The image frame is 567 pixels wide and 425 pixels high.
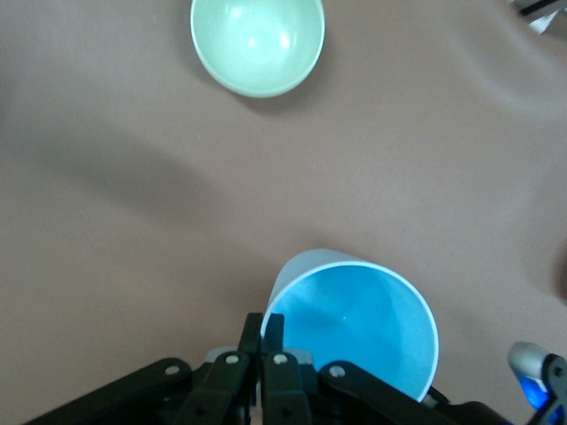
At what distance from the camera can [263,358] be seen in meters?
0.121

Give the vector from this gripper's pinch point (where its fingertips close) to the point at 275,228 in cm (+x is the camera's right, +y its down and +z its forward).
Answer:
(-0.4, -4.6, 27.6)

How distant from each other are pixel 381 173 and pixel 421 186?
59 millimetres

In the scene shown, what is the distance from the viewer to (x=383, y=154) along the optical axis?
43.8 cm

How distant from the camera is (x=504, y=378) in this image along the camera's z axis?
525mm

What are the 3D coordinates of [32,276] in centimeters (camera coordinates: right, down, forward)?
(-31.1, 7.4, 41.6)

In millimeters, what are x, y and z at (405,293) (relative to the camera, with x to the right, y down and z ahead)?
(57, 37, 163)

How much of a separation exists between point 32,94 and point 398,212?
0.456 meters

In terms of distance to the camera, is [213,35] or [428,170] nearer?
[213,35]

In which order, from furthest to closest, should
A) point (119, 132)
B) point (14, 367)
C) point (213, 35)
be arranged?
point (14, 367) → point (119, 132) → point (213, 35)

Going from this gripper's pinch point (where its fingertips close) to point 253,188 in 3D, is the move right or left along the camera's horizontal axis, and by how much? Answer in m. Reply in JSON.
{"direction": "left", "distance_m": 0.030}

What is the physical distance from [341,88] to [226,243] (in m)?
0.238

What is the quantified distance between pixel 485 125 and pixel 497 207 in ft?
0.374

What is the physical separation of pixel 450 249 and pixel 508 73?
23.9cm

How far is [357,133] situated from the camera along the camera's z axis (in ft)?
1.406

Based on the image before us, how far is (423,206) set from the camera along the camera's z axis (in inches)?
18.00

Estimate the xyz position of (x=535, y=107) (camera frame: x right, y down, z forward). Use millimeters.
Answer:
(329, -144, 449)

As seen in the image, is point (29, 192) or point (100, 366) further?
point (100, 366)

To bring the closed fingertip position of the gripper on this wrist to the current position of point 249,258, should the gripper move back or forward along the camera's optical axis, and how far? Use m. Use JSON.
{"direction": "forward", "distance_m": 0.279}

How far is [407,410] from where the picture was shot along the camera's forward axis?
92 mm

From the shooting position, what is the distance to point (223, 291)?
44.8cm

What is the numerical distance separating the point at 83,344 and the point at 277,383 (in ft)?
1.450

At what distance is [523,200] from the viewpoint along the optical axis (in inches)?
18.59

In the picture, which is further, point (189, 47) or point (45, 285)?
point (45, 285)

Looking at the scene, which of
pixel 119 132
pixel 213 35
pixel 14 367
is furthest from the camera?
pixel 14 367

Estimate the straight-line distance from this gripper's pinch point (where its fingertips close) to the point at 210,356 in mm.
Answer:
38

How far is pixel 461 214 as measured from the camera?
1.528ft
